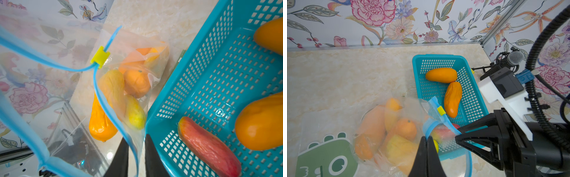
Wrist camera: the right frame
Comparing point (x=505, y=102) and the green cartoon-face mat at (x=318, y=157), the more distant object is the green cartoon-face mat at (x=318, y=157).
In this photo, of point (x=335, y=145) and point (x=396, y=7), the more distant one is point (x=396, y=7).
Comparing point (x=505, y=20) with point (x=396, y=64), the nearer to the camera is point (x=396, y=64).
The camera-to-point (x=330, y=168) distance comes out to 28.2 centimetres.
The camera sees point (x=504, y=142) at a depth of 13.9 centimetres.
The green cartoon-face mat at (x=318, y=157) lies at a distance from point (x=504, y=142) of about 46.0 centimetres.
